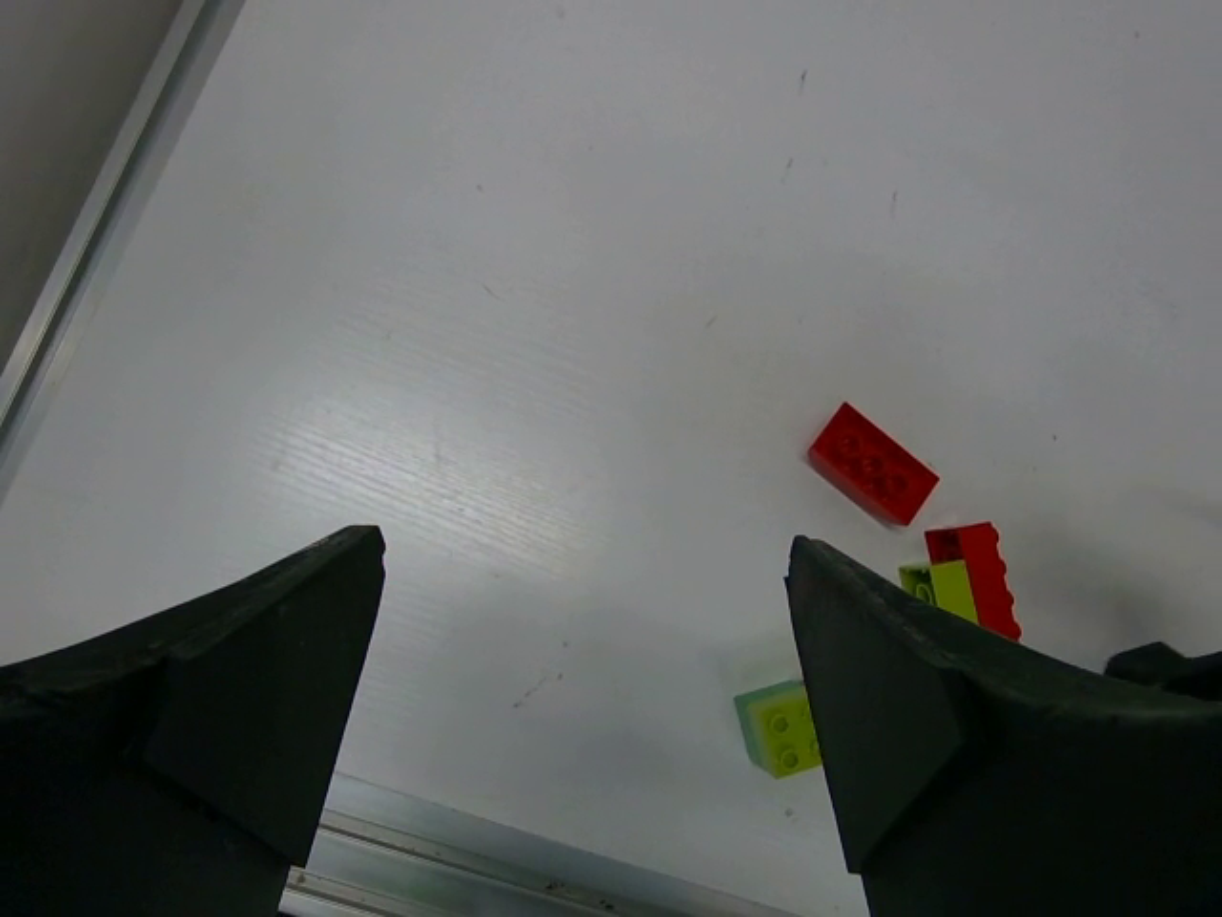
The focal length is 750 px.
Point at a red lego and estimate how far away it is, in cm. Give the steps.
Pixel: (875, 472)
Opposite edges: (823, 430), (919, 506)
Span in pixels = √((919 - 823)² + (506 - 430)²) = 122 px
Real span ≈ 6.2 cm
Distance from the camera = focal length · real span / span in pixels = 750 · 6.2 / 122 = 38.1 cm
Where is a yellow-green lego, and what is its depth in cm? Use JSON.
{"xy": [774, 715], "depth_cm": 33.5}
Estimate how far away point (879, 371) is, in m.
0.406
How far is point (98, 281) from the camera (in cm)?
36.2
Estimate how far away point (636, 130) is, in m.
0.408
